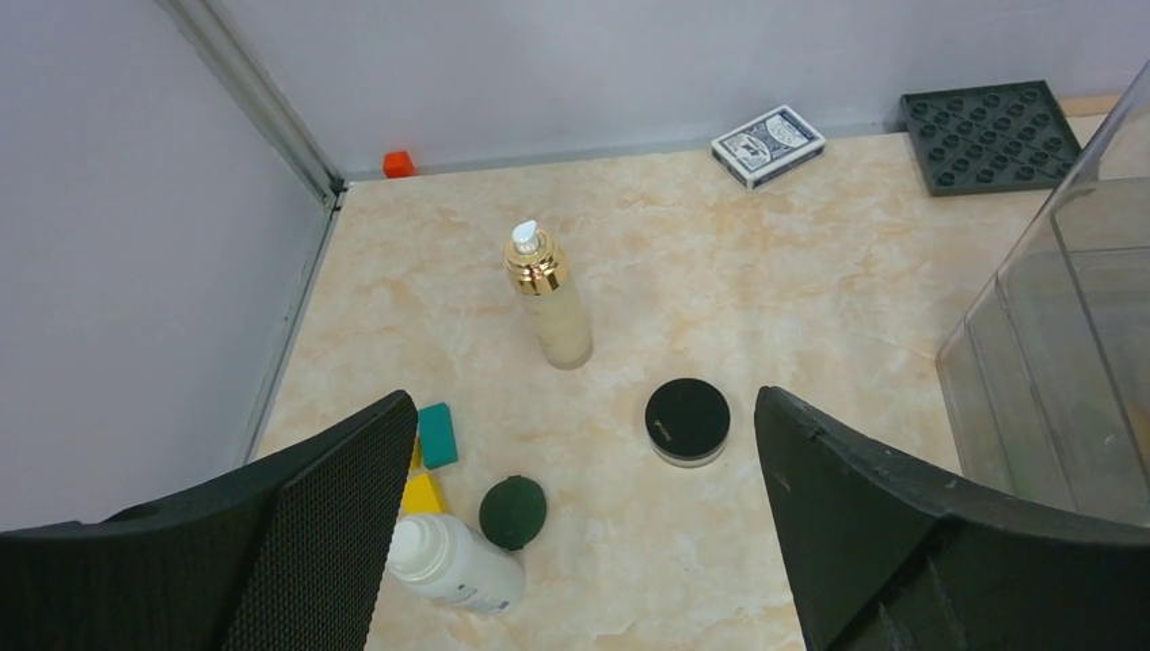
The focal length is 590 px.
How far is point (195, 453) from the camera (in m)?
0.519
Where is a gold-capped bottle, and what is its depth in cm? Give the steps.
Position in the image: (537, 265)
Opposite edges: (524, 307), (574, 284)
Size in pixels = √((574 − 524)² + (307 − 284)²) = 55 px
Physical size ≈ 3.9 cm
Depth = focal length × physical size / size in pixels = 590 × 3.9 / 55 = 41.8 cm
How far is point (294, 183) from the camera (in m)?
0.665
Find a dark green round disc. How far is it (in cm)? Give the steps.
Position in the image: (513, 509)
Opposite edges: (490, 489), (536, 535)
Size in pixels = √((536 − 490)² + (535 − 489)²) = 65 px
Physical size ≈ 5.0 cm
Depth = focal length × physical size / size in pixels = 590 × 5.0 / 65 = 45.4 cm
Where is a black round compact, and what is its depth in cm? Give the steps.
Position in the image: (688, 412)
Opposite edges: (687, 379), (687, 467)
Size in pixels = 467 − 379 = 88 px
Physical size ≈ 6.5 cm
Depth = focal length × physical size / size in pixels = 590 × 6.5 / 88 = 43.6 cm
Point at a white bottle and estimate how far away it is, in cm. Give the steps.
Position in the image: (445, 562)
Opposite edges: (433, 599), (477, 533)
Size in pixels = √((477 − 433)² + (599 − 533)²) = 79 px
Physical size ≈ 4.0 cm
Depth = focal length × physical size / size in pixels = 590 × 4.0 / 79 = 29.9 cm
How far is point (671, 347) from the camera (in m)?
0.492
